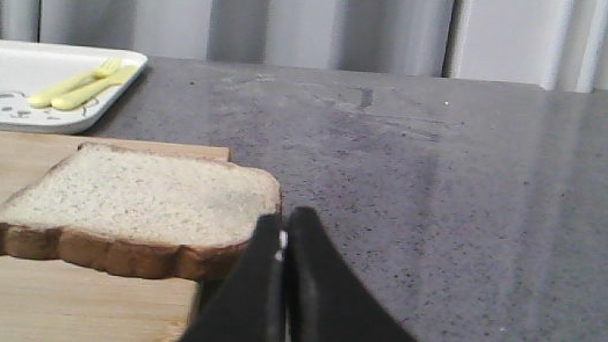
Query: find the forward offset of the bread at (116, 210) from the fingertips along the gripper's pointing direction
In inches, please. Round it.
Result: about 6 inches
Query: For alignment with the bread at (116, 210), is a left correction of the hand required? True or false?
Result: true
